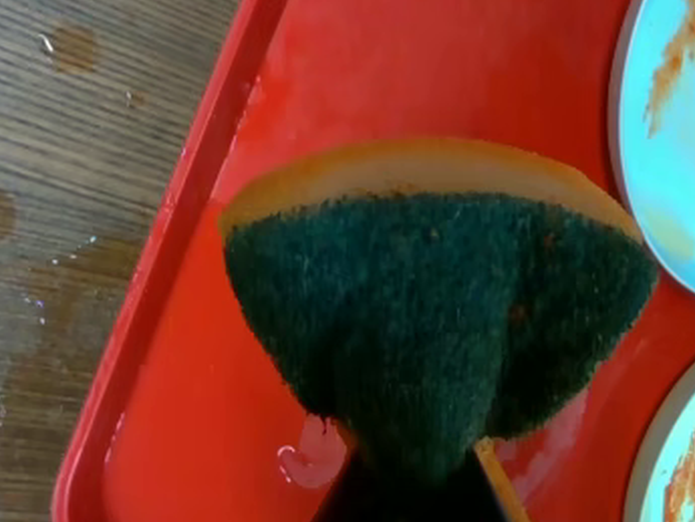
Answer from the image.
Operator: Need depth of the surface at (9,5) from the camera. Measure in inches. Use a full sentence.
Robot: The estimated depth of the surface at (9,5) from the camera is 7 inches.
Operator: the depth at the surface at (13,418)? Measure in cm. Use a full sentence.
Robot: The surface at (13,418) lies at roughly 21 centimetres from the camera.
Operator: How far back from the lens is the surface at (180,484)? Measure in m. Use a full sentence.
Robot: In this image, the depth of the surface at (180,484) is roughly 0.22 metres.
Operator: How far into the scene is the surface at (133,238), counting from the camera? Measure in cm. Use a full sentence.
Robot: The estimated depth of the surface at (133,238) from the camera is 21 centimetres.
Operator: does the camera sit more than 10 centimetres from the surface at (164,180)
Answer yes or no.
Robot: Yes
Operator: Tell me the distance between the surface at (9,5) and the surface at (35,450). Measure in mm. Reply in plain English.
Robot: Straight-line distance, the surface at (9,5) to the surface at (35,450): 131 millimetres.
